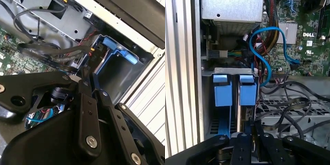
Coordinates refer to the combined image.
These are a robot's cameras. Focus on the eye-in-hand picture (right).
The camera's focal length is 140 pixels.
the motherboard at (313,55) distance to camera (centimeters)	32.1
d(the spot at (270,73), the motherboard at (313,55)) (centimeters)	17.2
the spot at (258,116) camera depth (centimeters)	24.6
the spot at (174,114) to the spot at (176,14) straight line (centimeters)	21.9
the spot at (270,73) depth from viewpoint (centimeters)	20.5
the spot at (280,149) depth value (centimeters)	8.4
the spot at (176,14) range from camera (centimeters)	26.8
depth to the spot at (174,114) (centimeters)	30.7
